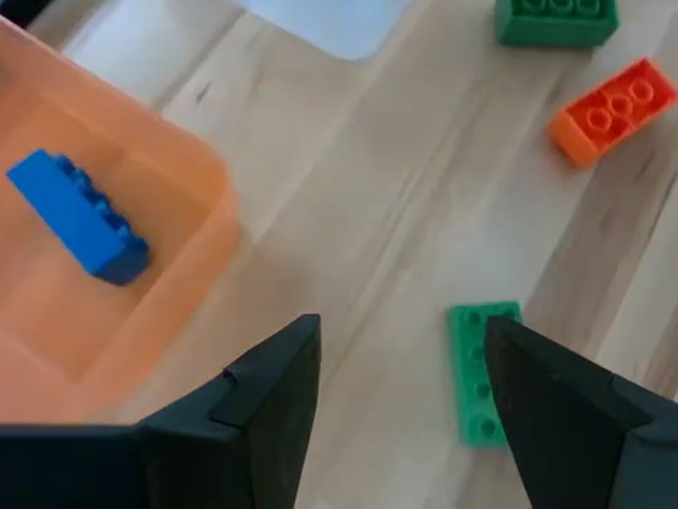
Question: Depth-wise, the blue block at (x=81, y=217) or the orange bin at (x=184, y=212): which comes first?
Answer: blue block

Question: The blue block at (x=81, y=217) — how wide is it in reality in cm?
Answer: 2.7

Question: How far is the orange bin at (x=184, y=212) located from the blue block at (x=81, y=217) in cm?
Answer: 4.8

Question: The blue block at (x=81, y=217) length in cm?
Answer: 7.1

